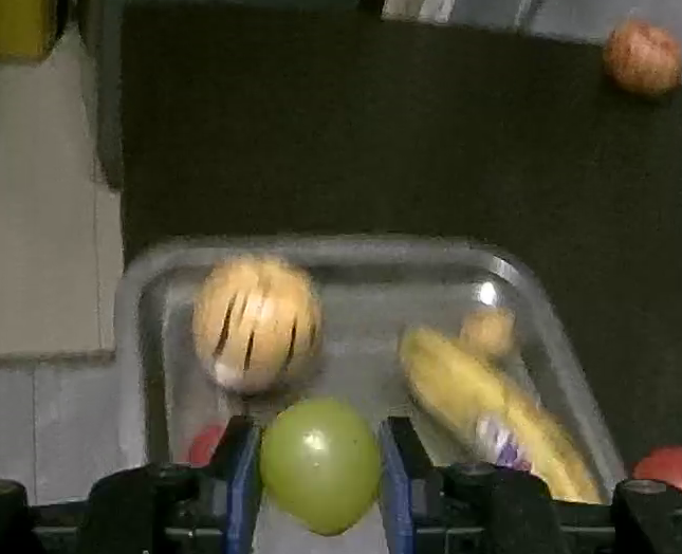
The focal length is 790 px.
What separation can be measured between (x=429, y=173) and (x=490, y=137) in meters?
0.071

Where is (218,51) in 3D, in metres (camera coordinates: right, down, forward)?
(-0.083, -0.153, 0.515)

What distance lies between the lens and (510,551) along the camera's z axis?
0.284 ft

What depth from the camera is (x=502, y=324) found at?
1.164 feet

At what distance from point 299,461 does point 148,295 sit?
0.678ft

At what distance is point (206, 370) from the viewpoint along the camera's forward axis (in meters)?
0.319

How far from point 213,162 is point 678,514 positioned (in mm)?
376

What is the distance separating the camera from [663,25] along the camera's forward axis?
26.43 inches

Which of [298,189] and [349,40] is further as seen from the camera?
[349,40]

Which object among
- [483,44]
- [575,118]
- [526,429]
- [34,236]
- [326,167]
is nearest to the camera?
[526,429]

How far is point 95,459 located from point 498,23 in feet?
2.700

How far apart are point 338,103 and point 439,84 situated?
8.7 cm

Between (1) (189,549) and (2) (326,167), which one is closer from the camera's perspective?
(1) (189,549)

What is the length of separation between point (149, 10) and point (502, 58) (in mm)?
275

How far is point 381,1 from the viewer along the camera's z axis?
3.163 feet

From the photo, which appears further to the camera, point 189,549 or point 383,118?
point 383,118

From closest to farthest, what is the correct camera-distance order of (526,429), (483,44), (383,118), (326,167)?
(526,429) < (326,167) < (383,118) < (483,44)

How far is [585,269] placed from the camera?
0.436 metres

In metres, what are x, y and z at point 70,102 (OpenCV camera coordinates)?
(-0.599, -0.385, 1.638)

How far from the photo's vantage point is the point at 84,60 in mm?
1750

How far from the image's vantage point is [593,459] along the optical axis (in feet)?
1.067

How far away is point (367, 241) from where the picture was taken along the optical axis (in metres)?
0.392

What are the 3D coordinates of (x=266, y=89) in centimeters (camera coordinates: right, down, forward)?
(-4.7, -12.1, 49.5)
